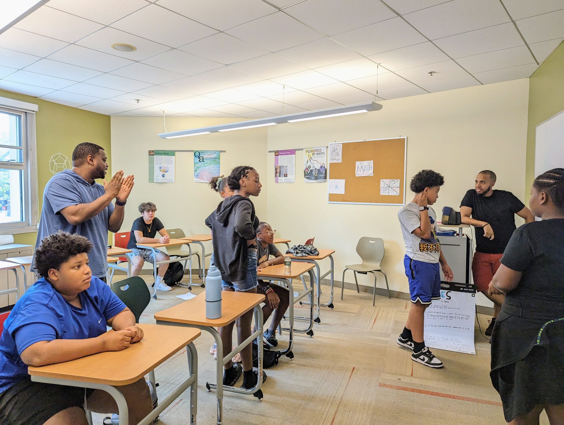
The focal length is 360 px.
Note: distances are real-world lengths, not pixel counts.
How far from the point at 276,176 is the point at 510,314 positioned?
4878 mm

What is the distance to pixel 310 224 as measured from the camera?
591 centimetres

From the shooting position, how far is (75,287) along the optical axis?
143cm

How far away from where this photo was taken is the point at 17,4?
6.79 ft

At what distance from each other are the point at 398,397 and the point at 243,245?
1.50 m

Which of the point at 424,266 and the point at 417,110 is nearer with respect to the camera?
the point at 424,266

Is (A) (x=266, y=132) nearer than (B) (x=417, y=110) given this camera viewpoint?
No

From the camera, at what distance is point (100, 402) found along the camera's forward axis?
1.56 m

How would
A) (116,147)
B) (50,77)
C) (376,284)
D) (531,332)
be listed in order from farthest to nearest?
(116,147) > (376,284) > (50,77) > (531,332)

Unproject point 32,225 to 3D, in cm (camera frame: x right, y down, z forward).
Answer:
(-358, 19, 519)

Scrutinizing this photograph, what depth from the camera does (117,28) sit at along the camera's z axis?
2.87 meters

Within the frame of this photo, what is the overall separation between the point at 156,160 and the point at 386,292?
14.4 feet

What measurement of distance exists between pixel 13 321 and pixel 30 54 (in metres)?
3.23

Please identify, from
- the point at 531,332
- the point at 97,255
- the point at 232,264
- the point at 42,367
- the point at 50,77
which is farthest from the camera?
the point at 50,77

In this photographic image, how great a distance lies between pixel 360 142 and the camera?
529 cm

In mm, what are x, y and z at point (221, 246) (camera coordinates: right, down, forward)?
(-422, 236, 2539)

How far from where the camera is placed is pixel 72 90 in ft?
15.5

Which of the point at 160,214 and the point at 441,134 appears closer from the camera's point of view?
the point at 441,134

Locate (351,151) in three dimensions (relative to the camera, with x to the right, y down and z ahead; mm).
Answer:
(1036, -908, 5383)

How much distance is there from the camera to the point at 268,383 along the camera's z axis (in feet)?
8.89

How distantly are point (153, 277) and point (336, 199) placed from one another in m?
3.43

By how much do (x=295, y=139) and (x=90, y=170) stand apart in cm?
425

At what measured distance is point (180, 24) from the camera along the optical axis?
2.79m
